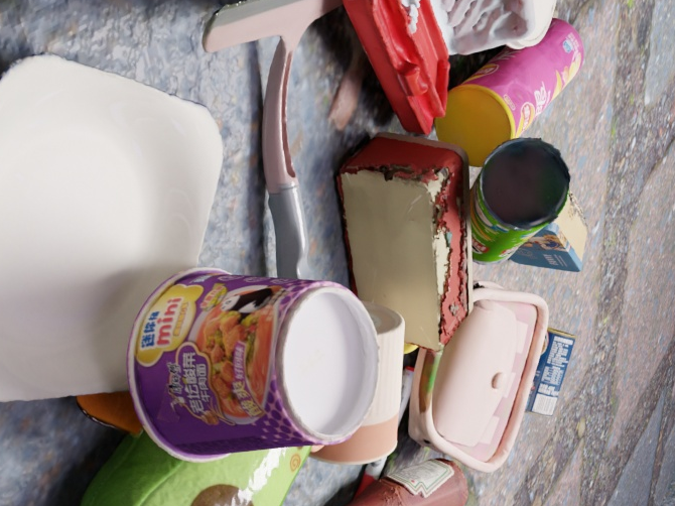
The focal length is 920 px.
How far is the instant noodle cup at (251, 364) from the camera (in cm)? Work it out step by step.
Opposite edges: (127, 364), (377, 364)
Physical size across the line of sight ≈ 13.5 cm
Size in pixels = 377 − 127 = 250 px
Distance = focal length × physical size ÷ size in pixels = 920 × 13.5 ÷ 250 = 49.7 cm
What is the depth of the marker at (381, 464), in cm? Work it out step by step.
Opposite edges: (413, 364), (358, 495)
Physical size across the line of sight ≈ 13.7 cm
Size in pixels = √((413 − 358)² + (495 − 364)²) = 142 px
Distance = focal length × physical size ÷ size in pixels = 920 × 13.7 ÷ 142 = 88.8 cm
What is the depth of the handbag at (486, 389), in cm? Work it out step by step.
Opposite edges: (499, 286), (449, 456)
Physical size across the line of sight ≈ 17.4 cm
Size in pixels = √((499 − 449)² + (456 − 286)²) = 177 px
Distance = focal length × physical size ÷ size in pixels = 920 × 17.4 ÷ 177 = 90.4 cm
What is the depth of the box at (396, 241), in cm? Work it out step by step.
Opposite edges: (403, 136), (408, 347)
Physical size across the line of sight ≈ 16.8 cm
Size in pixels = √((408 − 403)² + (347 − 136)²) = 211 px
Distance = focal length × physical size ÷ size in pixels = 920 × 16.8 ÷ 211 = 73.3 cm
